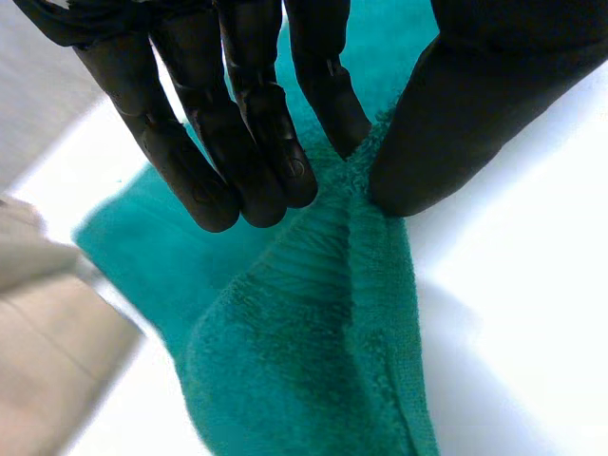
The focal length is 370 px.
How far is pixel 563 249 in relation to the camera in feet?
0.480

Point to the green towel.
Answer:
(313, 332)

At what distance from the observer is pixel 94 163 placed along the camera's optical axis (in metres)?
0.441

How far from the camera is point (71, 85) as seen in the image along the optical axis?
1.856ft

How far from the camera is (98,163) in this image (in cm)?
43.5

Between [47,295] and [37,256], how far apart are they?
0.092ft

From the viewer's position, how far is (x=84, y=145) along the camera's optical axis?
497 millimetres

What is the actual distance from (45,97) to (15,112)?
4.5cm

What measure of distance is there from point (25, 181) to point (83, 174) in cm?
16.9

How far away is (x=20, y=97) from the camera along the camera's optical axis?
1.726ft

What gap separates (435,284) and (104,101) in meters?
0.605

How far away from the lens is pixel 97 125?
521mm

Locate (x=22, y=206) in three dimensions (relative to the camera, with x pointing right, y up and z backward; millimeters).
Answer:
(-297, 26, -388)

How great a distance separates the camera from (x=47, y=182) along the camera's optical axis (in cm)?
48.1

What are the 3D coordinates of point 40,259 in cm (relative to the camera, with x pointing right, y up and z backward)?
(-17.6, -1.9, -24.6)
